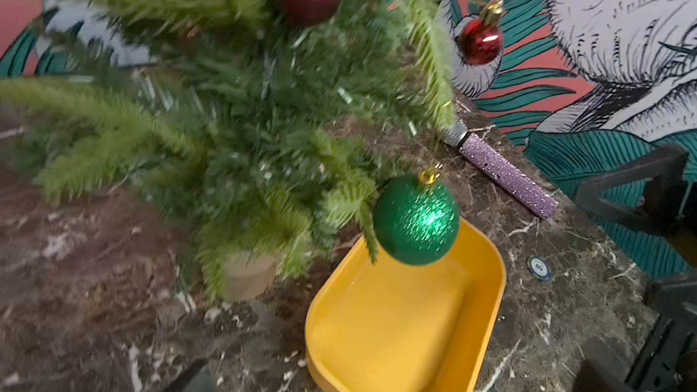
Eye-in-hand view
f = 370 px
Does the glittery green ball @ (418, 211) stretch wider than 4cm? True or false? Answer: True.
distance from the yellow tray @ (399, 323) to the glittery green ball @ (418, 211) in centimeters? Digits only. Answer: 24.0
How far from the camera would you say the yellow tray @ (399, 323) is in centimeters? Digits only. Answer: 41.7
